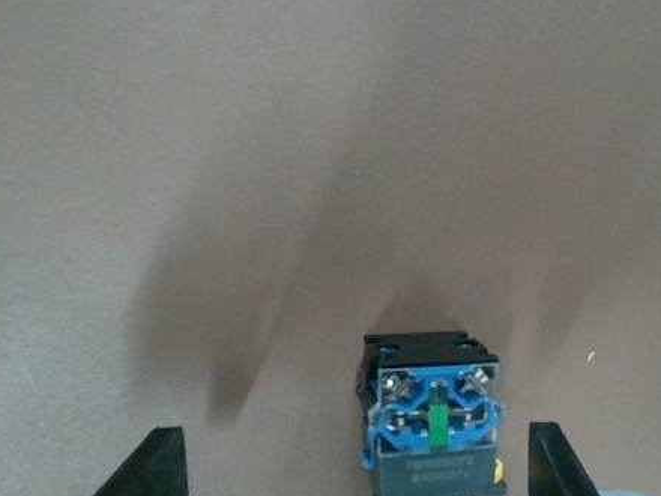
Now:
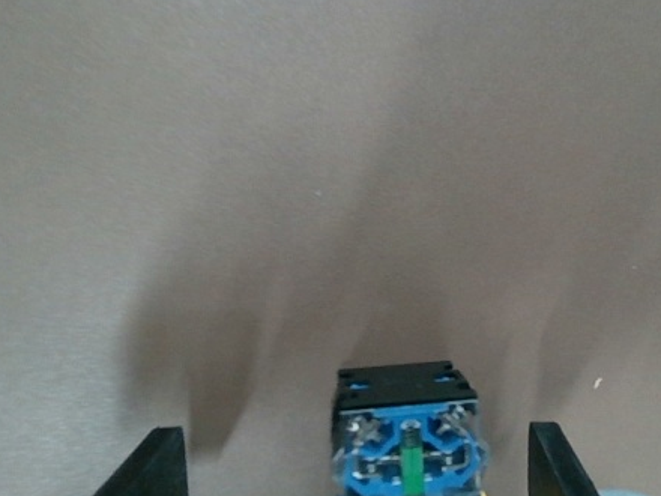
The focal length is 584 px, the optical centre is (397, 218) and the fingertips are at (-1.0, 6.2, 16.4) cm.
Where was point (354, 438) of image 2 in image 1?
[388, 394]
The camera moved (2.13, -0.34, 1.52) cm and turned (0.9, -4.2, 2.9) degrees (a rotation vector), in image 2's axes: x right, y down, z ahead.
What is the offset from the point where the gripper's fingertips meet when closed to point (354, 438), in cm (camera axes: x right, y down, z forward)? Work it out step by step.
In image 1: (388, 394)
Lens distortion: small
Without the rotation = (388, 394) rotated by (-0.9, 4.2, -2.9) degrees = (440, 404)
Disparity in x = 440 - 354 = 86 px
Pixels from centre = 440 - 397 = 43 px
Depth = (focal length · move right - pixels from centre · move ahead) / disparity = (584 · 2.13 - 43 · 1.52) / 86 = (1243.92 - 65.36) / 86 = 1178.56 / 86 = 13.7 cm
Right of the camera = (x - centre x) · depth / focal length = (354 - 397) · 13.7 / 584 = -1.0 cm
Down from the camera = (y - centre y) · depth / focal length = (438 - 218) · 13.7 / 584 = 5.2 cm
Offset = (right, down, depth) - fingertips = (-1.0, 5.2, 13.7) - (-1.0, 6.2, 16.4) = (0.0, -1.0, -2.7) cm
Between the fingers? maybe
